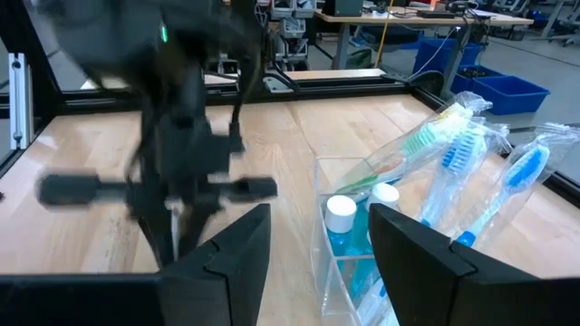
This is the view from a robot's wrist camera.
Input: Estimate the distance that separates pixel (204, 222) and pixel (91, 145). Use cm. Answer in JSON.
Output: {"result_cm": 32}
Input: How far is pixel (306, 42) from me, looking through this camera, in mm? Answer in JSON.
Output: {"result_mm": 2146}
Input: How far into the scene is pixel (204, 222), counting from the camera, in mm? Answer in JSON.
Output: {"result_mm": 244}
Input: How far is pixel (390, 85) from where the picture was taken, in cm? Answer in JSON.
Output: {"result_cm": 67}
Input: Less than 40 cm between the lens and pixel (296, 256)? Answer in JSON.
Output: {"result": true}
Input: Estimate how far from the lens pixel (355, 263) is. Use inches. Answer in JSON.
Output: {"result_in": 8}
